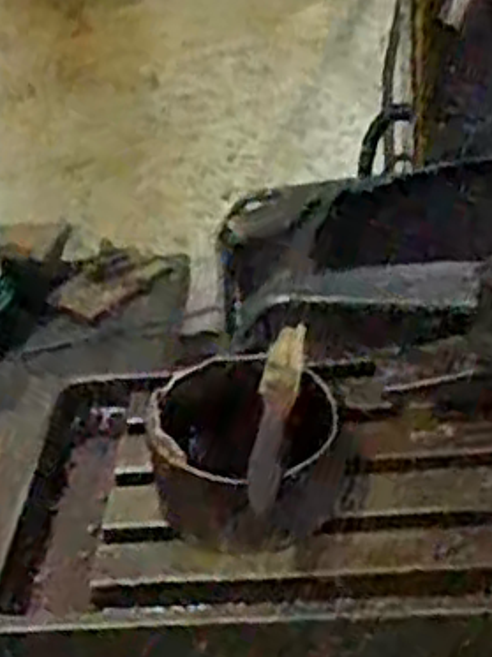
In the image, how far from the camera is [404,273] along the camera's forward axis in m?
0.773

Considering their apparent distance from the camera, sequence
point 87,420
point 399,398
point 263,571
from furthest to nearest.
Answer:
point 87,420
point 399,398
point 263,571

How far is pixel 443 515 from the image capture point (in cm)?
59.6

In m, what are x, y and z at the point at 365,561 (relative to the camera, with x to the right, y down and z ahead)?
(0.065, 0.125, 0.579)

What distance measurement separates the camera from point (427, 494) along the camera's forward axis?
0.613 metres

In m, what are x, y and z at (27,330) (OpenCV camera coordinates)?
(-0.316, 0.004, 1.593)

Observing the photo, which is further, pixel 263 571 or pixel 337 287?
pixel 337 287

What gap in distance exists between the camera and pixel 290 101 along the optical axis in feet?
5.937

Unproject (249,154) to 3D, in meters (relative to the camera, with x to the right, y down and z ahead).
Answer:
(0.006, -0.280, 1.819)

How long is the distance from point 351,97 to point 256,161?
18.9cm

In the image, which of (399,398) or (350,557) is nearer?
(350,557)

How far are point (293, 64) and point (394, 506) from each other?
1287 millimetres

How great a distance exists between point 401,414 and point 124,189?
4.185 feet

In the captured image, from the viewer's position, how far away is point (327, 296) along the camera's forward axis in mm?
771

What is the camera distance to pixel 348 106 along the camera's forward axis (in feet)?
6.032

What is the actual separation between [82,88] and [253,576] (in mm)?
1303

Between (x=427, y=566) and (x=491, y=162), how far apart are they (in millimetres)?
458

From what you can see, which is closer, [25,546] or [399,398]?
[25,546]

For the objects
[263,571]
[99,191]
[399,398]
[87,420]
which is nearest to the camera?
[263,571]

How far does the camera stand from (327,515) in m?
0.610

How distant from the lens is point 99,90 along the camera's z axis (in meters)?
1.743

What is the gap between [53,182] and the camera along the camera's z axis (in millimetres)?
1854

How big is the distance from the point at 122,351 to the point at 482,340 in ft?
3.297
